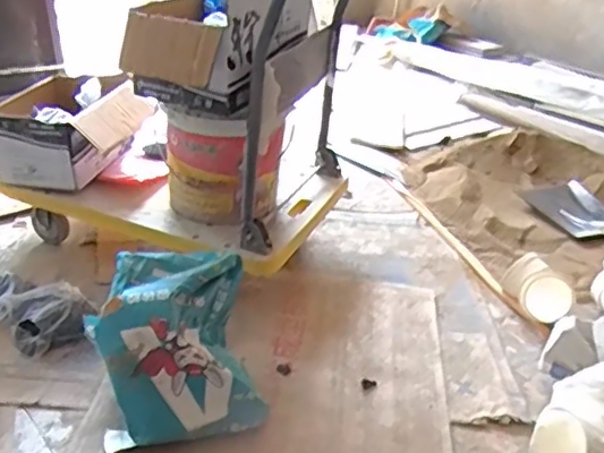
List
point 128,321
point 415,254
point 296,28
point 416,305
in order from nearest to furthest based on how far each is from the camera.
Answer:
point 128,321 < point 296,28 < point 416,305 < point 415,254

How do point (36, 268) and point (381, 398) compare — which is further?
point (36, 268)

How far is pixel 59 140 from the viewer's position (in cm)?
168.9

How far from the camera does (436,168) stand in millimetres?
2402

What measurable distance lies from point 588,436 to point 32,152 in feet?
4.577

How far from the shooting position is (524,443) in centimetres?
136.5

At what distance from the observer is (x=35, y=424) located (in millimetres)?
1294

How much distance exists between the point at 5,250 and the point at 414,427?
1178mm

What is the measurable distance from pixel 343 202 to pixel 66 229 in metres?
0.877

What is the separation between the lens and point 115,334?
1198mm

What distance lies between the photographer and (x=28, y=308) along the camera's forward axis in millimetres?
1504

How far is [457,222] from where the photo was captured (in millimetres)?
2073

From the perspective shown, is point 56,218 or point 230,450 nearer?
point 230,450

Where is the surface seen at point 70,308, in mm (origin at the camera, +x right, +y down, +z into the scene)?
(-519, 184, 1481)

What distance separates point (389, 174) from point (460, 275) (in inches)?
23.60

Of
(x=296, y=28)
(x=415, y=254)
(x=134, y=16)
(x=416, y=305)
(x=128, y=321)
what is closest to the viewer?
(x=128, y=321)

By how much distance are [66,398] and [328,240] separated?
88.8 cm

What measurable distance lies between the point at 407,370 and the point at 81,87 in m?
1.155

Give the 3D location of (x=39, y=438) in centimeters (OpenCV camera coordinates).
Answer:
(-50.6, 40.9, 126.4)

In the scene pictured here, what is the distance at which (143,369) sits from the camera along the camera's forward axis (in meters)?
1.203

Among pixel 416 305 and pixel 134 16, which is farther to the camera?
pixel 416 305

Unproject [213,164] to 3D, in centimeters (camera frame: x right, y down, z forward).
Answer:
(-21.0, -14.5, 158.2)

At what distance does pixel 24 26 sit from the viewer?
102.46 inches
